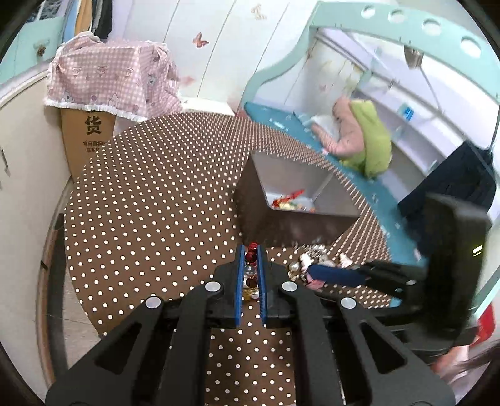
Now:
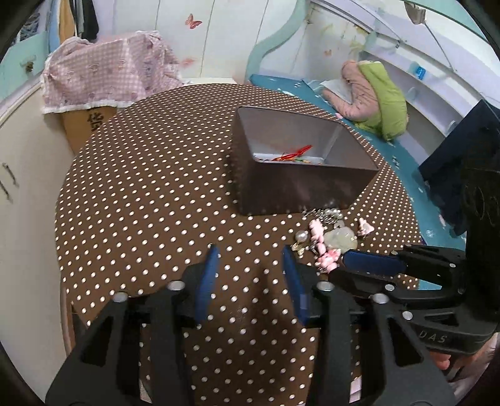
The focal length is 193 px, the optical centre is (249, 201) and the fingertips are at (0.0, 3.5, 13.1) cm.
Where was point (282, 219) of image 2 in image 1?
[278, 252]
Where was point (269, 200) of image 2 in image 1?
[269, 235]
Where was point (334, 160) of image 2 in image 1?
[323, 205]
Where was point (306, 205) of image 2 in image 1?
[298, 241]
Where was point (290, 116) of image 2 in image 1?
[292, 165]
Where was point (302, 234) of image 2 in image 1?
[294, 265]
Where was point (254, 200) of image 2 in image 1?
[257, 235]
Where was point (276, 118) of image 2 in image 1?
[281, 165]
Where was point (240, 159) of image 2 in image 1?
[244, 197]
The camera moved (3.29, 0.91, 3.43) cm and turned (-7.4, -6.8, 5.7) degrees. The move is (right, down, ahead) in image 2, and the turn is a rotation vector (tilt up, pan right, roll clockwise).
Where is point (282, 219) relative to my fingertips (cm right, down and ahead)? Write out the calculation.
Same point in image 1: (278, 252)
Lens distortion: small
Without the rotation = (278, 252) rotated by (7.4, 6.8, -5.7) degrees = (305, 223)
Disparity in x = 305 - 282 = 23 px
Pixels from centre = 305 - 249 = 56 px
Depth = (focal length × move right - pixels from centre × move ahead) / disparity = (193 × 3.29 - 56 × 3.43) / 23 = (634.97 - 192.08) / 23 = 442.89 / 23 = 19.3 cm
Right of the camera = (x - centre x) × depth / focal length = (282 - 249) × 19.3 / 193 = 3.3 cm
Down from the camera = (y - centre y) × depth / focal length = (219 - 201) × 19.3 / 193 = 1.8 cm
From the fingertips = (right, down, depth) - fingertips = (3.3, 1.8, 19.3) - (0.0, 3.5, 13.1) = (3.3, -1.7, 6.2) cm
Between the fingers? no
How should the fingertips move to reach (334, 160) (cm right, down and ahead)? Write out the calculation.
Same point in image 1: (323, 205)
Lens distortion: too large to triangulate
Depth by eye ≈ 24.5 cm
Right of the camera ≈ 11.8 cm
Down from the camera ≈ -5.7 cm
From the fingertips = (right, down, depth) - fingertips = (11.8, -5.7, 24.5) - (0.0, 3.5, 13.1) = (11.8, -9.2, 11.4) cm
Between the fingers? no
